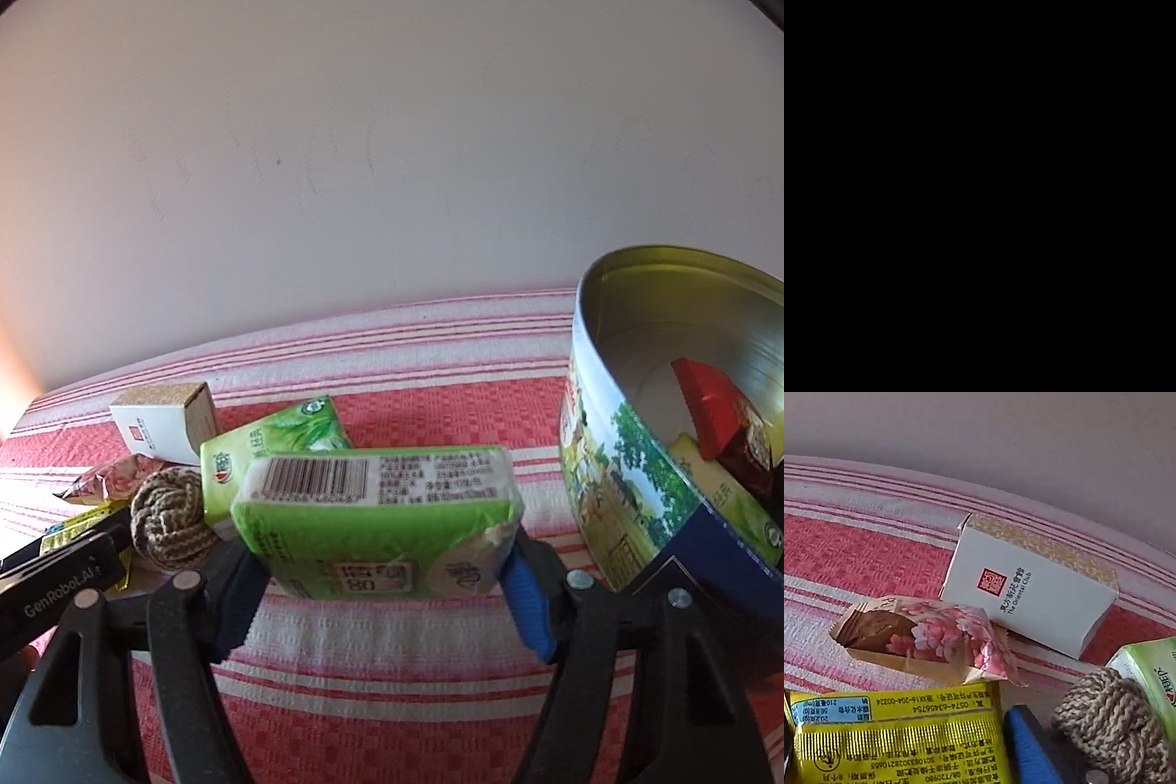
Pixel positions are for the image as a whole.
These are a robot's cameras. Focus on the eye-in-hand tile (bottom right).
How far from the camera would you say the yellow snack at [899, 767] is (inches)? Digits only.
3.3

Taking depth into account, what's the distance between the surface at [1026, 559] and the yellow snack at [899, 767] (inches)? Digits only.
4.0

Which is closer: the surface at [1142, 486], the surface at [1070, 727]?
surface at [1070, 727]

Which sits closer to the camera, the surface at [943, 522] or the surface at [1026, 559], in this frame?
surface at [1026, 559]

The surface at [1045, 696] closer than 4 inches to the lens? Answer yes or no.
No.

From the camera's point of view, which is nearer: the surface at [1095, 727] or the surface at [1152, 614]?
surface at [1095, 727]

